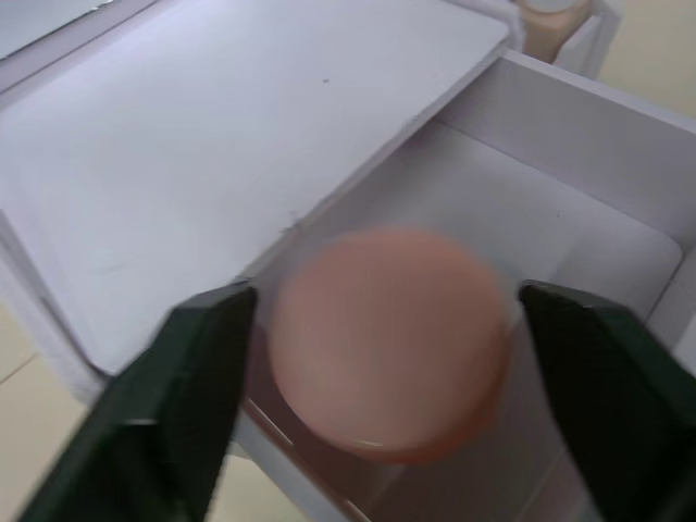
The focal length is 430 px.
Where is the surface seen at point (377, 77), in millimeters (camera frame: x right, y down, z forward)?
(11, -55, 133)

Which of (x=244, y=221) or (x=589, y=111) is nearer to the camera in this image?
(x=244, y=221)

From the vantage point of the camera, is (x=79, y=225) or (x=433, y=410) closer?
(x=433, y=410)

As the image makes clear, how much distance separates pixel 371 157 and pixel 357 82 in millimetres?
32

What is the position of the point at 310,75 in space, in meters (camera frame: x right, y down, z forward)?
(-0.011, -0.057, 0.138)

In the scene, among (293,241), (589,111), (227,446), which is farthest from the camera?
(589,111)

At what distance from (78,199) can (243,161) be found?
49 millimetres

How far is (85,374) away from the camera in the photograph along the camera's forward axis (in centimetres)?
9.5

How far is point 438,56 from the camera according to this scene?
0.14m

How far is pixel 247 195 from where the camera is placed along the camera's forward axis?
0.11 metres

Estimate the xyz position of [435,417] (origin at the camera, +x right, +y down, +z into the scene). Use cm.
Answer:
(1.8, 3.1, 8.1)

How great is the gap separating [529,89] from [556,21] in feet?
0.33

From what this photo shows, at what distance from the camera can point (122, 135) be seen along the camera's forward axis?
0.447 ft

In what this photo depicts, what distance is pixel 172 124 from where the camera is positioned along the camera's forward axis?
0.443ft

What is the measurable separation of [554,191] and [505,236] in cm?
2.9

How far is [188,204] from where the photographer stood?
0.12m

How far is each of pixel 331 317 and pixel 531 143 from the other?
0.372 feet

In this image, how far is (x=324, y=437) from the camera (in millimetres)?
83

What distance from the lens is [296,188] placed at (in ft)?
0.37

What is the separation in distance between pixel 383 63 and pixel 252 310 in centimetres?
8.9

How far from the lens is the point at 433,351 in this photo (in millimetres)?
87

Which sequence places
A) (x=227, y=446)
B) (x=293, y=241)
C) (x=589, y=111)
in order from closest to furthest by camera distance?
(x=227, y=446) < (x=293, y=241) < (x=589, y=111)

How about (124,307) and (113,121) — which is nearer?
(124,307)
